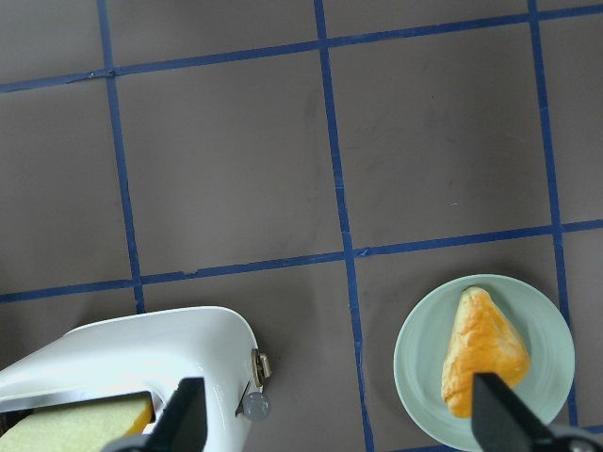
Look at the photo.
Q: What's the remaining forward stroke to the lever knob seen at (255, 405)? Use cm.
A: 19.6 cm.
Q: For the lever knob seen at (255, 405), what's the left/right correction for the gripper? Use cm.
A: Left: 5.3 cm.
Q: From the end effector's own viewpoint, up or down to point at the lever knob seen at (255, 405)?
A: Down.
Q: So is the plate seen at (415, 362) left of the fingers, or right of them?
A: Right.
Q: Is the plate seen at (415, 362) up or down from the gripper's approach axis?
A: Down.
